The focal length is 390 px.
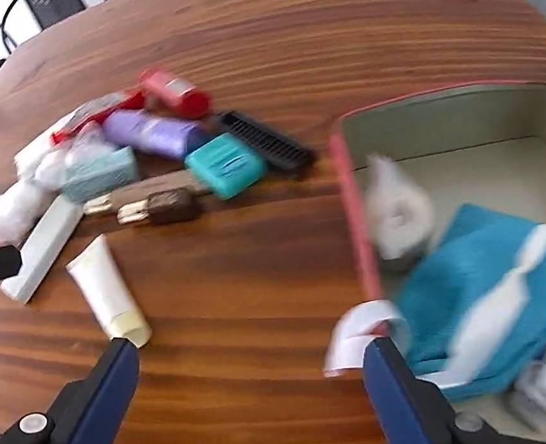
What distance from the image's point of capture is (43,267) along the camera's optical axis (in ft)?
0.952

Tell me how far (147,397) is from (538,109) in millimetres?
330

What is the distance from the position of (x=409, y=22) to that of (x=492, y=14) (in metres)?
0.109

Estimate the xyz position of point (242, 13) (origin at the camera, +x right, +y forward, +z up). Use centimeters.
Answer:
(-3.7, 46.1, 27.3)

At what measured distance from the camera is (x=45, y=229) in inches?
11.96

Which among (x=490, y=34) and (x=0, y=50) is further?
(x=0, y=50)

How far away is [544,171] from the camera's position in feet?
0.771

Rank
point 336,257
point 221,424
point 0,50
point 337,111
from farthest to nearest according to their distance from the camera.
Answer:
point 0,50, point 337,111, point 336,257, point 221,424

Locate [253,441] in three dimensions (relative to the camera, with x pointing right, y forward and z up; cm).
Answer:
(-1.0, 19.2, -12.0)

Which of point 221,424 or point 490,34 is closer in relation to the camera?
point 221,424

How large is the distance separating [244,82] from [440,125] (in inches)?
7.83

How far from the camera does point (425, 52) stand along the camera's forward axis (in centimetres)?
33.7

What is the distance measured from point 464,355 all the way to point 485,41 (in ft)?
1.115

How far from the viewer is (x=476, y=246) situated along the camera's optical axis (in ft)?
0.564

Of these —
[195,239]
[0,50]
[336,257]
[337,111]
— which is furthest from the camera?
[0,50]

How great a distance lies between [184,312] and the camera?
0.246 m

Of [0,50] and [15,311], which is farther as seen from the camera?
[0,50]

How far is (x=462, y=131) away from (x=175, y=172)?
21.9cm

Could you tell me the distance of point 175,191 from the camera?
0.281 metres

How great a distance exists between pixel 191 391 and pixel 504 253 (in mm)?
188

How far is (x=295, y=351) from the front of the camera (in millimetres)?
216

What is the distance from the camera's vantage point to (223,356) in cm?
22.4

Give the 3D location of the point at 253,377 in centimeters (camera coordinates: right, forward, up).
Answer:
(-1.1, 21.3, -8.9)
